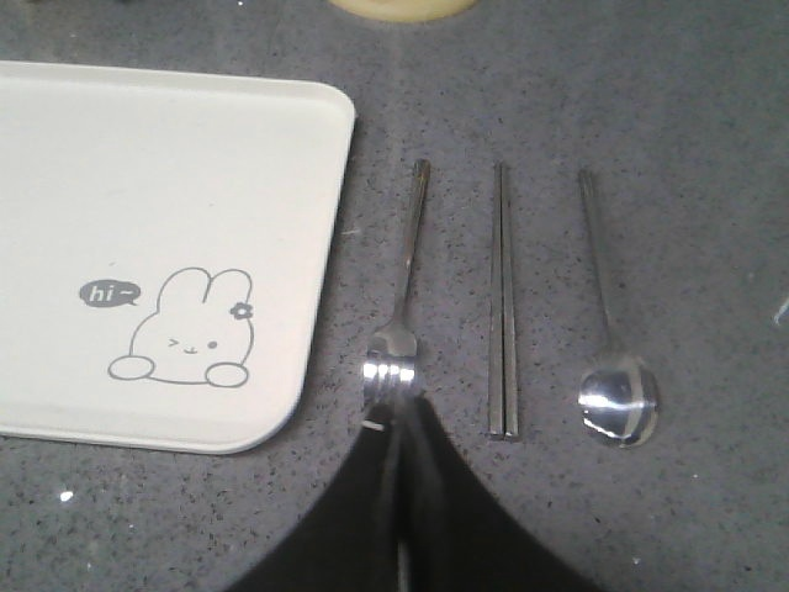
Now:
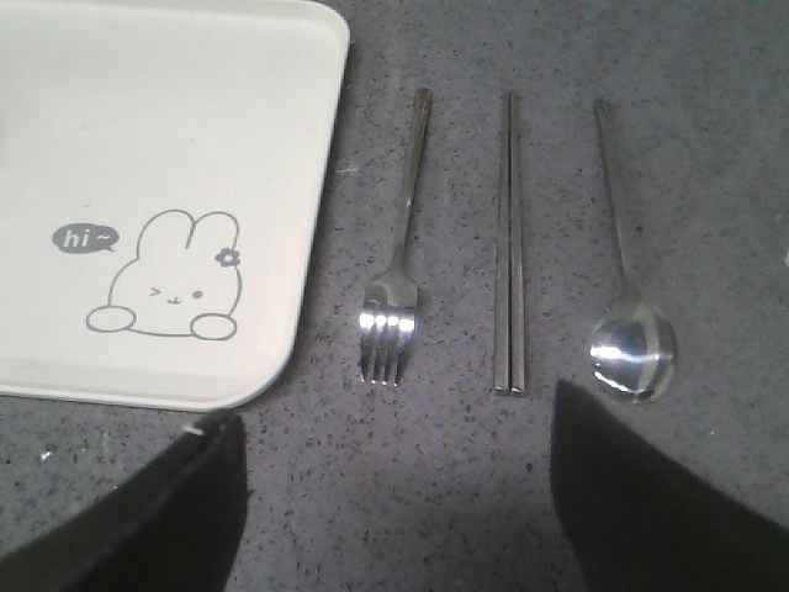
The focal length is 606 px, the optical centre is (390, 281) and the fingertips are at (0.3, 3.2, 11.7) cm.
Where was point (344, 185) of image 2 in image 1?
[349, 245]
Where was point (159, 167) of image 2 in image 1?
[179, 228]
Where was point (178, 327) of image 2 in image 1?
[194, 375]
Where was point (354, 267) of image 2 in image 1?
[358, 319]
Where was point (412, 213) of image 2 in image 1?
[412, 271]
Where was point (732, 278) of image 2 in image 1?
[710, 331]
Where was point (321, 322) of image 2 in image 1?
[327, 370]
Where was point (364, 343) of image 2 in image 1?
[367, 391]
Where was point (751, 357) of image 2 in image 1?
[730, 404]
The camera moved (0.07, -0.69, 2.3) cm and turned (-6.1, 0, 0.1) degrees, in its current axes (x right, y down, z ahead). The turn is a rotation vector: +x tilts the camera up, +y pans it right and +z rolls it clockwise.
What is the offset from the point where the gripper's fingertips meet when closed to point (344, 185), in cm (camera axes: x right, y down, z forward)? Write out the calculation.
Match in image 1: (349, 245)
Lens distortion: small
Without the rotation = (349, 245) rotated by (6.1, 0, -0.1) degrees = (348, 180)
Disparity in y = 180 − 185 = -5 px, too small to triangulate
Depth ≈ 32.1 cm
Right of the camera = (x − centre x) × depth ÷ focal length = (344 − 390) × 32.1 ÷ 606 = -2.4 cm
Down from the camera = (y − centre y) × depth ÷ focal length = (185 − 281) × 32.1 ÷ 606 = -5.1 cm
Offset = (right, down, depth) − fingertips = (-2.4, -5.1, 32.1) − (0.3, 3.2, 11.7) = (-2.7, -8.3, 20.4) cm
Is that point where the fingertips would close? no
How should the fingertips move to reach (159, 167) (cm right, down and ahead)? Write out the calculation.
Match in image 1: (179, 228)
Lens distortion: small, but there's too little parallax to triangulate reliably
Depth ≈ 32.3 cm
Right of the camera = (x − centre x) × depth ÷ focal length = (159 − 390) × 32.3 ÷ 606 = -12.3 cm
Down from the camera = (y − centre y) × depth ÷ focal length = (167 − 281) × 32.3 ÷ 606 = -6.1 cm
Offset = (right, down, depth) − fingertips = (-12.3, -6.1, 32.3) − (0.3, 3.2, 11.7) = (-12.6, -9.3, 20.6) cm
Is that point where the fingertips would close? no
